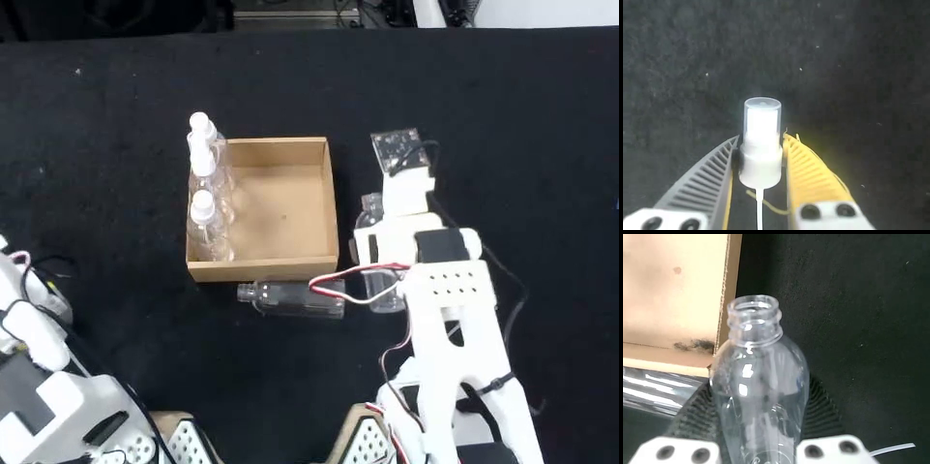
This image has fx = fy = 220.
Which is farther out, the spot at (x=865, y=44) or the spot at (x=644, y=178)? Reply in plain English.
the spot at (x=644, y=178)
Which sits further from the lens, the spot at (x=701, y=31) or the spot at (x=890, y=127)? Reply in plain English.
The spot at (x=890, y=127).
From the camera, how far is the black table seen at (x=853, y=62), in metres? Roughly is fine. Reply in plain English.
The camera is 0.11 metres from the black table seen at (x=853, y=62).
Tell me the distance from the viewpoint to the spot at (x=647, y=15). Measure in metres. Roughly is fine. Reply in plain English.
0.10 metres, roughly.
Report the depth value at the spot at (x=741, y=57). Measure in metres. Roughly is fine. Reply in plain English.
Looks like 0.11 metres.
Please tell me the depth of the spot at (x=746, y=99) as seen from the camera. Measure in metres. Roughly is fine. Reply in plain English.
Approximately 0.12 metres.
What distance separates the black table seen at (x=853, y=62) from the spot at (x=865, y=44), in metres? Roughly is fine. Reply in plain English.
Just about 0.01 metres.
